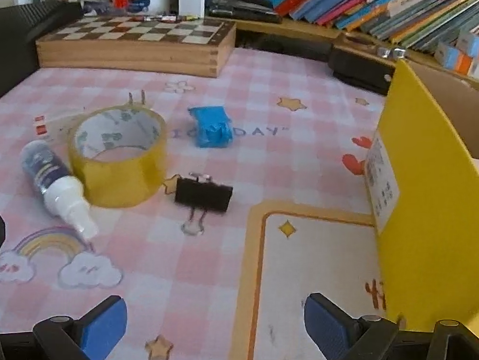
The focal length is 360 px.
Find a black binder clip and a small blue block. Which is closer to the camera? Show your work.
Black binder clip: at (201, 193), depth: about 27.3 cm
Small blue block: at (214, 125), depth: about 32.6 cm
Compare the depths: 27.3 < 32.6
Closer: black binder clip
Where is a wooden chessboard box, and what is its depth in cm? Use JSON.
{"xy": [198, 47], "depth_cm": 42.6}
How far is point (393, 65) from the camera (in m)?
0.426
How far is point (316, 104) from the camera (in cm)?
41.8
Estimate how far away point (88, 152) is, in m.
0.304
